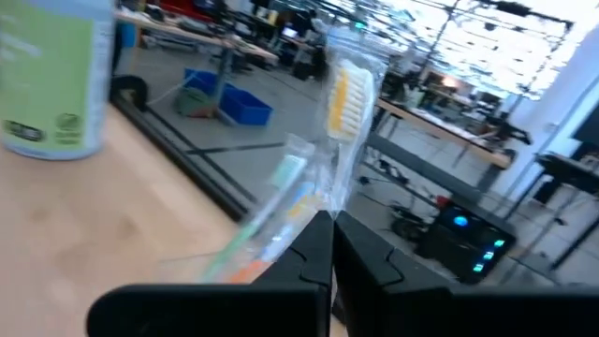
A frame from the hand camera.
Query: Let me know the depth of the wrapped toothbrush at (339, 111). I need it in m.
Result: Close to 0.12 m.
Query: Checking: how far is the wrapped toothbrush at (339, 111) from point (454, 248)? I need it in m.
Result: The distance is about 2.32 m.
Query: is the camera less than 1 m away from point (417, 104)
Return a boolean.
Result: false
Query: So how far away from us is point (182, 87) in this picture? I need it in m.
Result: About 2.98 m from the camera.
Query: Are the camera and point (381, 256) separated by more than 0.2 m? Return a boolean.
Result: false
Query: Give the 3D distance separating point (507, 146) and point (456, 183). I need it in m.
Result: Approximately 0.77 m.
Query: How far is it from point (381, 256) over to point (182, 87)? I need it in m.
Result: I'd say 3.25 m.
